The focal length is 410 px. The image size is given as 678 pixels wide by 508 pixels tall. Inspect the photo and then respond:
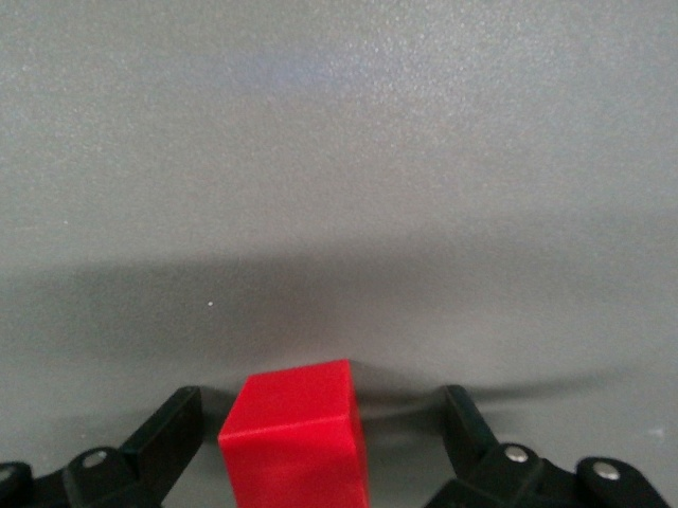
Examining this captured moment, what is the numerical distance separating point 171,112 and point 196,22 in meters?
0.027

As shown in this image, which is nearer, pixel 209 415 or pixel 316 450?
pixel 316 450

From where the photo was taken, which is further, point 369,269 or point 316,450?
point 369,269

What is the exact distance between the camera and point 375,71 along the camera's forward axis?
123 mm

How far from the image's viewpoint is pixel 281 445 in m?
0.105

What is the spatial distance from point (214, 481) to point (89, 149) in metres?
0.118

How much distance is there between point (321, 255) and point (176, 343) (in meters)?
0.056

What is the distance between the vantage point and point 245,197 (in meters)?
0.128

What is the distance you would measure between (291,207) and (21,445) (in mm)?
124

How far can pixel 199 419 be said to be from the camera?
14.2 cm

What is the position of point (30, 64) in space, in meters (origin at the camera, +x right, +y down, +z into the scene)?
(-0.093, -0.057, 0.121)

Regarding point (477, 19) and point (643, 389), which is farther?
point (643, 389)

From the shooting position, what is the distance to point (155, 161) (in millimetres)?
126

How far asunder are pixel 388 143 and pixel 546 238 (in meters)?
0.060

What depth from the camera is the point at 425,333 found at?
137 mm

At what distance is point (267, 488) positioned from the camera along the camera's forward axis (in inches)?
4.21

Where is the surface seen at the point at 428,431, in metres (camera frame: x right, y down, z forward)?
(0.030, 0.062, 0.143)

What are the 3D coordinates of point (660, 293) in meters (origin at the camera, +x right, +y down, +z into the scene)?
(0.107, 0.013, 0.137)

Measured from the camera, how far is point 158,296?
133 mm

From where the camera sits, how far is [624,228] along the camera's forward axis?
0.436ft

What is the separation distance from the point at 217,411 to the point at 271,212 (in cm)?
7.1
